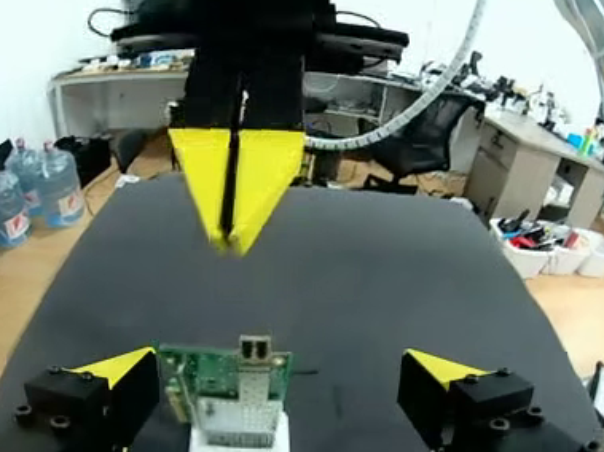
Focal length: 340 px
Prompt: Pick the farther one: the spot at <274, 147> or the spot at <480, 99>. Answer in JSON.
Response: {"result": "spot at <480, 99>"}

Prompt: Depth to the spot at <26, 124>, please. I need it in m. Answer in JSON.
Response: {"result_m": 1.72}

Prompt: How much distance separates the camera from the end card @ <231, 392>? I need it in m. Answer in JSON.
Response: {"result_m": 0.16}

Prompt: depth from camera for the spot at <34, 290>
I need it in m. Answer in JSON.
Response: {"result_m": 1.17}

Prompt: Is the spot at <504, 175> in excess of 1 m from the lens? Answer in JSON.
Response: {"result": true}

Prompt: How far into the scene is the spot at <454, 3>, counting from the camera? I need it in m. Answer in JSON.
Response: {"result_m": 2.24}

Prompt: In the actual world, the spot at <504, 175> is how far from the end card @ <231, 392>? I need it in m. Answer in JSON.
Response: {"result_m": 1.93}

